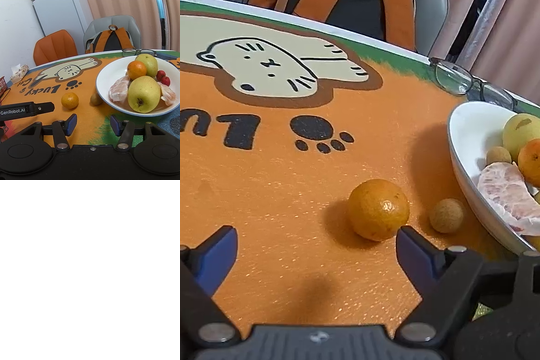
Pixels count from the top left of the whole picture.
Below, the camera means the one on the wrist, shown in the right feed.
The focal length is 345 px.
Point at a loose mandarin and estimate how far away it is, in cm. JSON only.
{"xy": [376, 209], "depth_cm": 20.0}
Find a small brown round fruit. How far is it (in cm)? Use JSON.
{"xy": [446, 215], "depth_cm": 22.7}
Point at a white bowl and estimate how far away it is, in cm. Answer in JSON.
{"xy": [464, 136], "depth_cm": 29.8}
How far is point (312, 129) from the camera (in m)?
0.28
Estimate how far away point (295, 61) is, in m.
0.36
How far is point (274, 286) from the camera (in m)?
0.18
